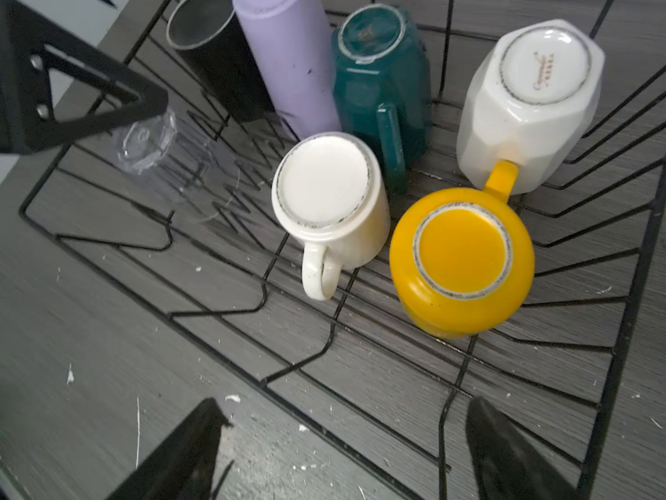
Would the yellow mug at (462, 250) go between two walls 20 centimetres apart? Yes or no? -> Yes
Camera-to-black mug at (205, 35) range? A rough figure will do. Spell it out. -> Twenty-nine centimetres
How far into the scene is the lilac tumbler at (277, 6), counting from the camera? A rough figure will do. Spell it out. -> Twenty-three centimetres
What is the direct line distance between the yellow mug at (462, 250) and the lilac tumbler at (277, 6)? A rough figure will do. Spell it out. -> Twenty centimetres
